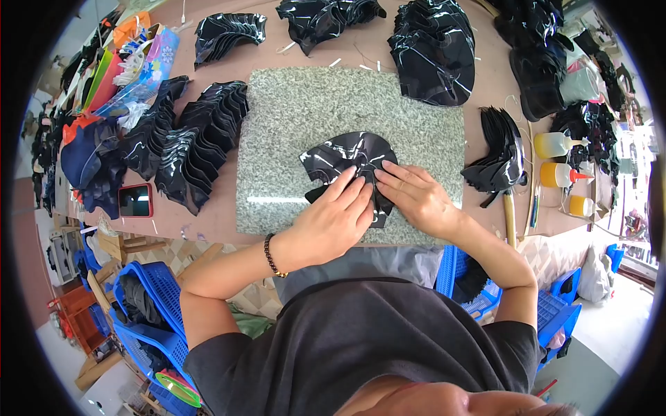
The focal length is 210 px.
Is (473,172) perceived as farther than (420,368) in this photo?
Yes

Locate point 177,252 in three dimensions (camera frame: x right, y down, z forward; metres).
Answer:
(-0.979, 0.263, 1.011)

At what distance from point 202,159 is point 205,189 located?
0.161ft

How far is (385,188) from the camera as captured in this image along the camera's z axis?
319 millimetres

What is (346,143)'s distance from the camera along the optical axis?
0.298 metres

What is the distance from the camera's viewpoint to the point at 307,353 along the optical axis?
0.188m

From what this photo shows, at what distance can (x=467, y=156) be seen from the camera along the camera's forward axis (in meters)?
0.354

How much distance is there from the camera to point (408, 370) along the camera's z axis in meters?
0.158

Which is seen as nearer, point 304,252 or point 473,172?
point 304,252

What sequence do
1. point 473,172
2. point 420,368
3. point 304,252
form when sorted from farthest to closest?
point 473,172 → point 304,252 → point 420,368

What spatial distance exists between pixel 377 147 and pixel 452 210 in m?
0.154

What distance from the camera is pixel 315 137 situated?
1.065 feet

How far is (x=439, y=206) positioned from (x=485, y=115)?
0.237m

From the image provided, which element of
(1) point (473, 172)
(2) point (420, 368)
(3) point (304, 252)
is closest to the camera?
(2) point (420, 368)

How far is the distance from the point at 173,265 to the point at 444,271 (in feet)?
4.850

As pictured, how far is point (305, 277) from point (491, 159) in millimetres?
420

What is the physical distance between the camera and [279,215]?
339 millimetres

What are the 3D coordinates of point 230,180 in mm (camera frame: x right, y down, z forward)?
(-198, -52, 354)

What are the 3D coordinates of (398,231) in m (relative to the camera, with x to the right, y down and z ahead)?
(0.102, 0.038, 0.346)

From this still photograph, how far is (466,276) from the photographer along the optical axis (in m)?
0.790

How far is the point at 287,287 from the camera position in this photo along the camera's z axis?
16.78 inches

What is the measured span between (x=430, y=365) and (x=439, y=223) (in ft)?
0.646
